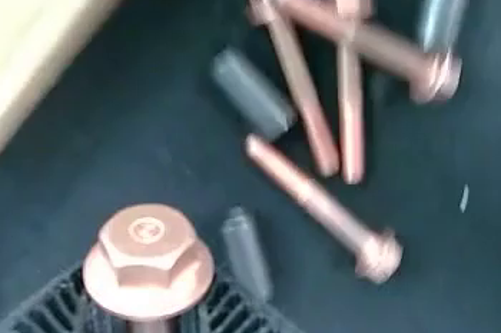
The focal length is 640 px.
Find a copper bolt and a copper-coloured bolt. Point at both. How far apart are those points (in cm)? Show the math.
Copper bolt: pixel (378, 250), depth ≈ 26.0 cm
Copper-coloured bolt: pixel (264, 12), depth ≈ 24.3 cm
Gap in the image plane ≈ 10.3 cm
Depth gap = 26.0 − 24.3 = 1.7 cm
Total distance = √(gap in the image plane² + depth gap²) = √(10.3² + 1.7²) = 10.4 cm
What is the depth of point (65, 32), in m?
0.213
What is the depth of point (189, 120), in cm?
26.1
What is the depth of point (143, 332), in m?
0.117
